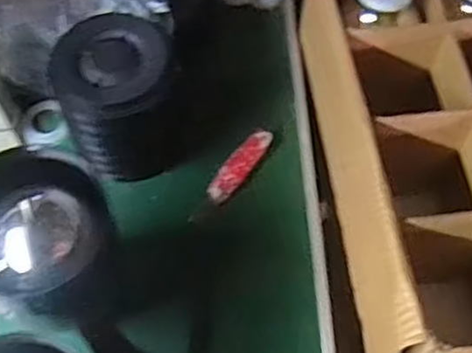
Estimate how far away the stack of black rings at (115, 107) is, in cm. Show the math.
Endpoints: (117, 13), (118, 181)
Physical size ≈ 17.5 cm
Size in the image = √((118 - 117)² + (181 - 13)²) = 168 px
Focal length ≈ 680 px
Depth = focal length × physical size / size in the image = 680 × 17.5 / 168 = 70.8 cm
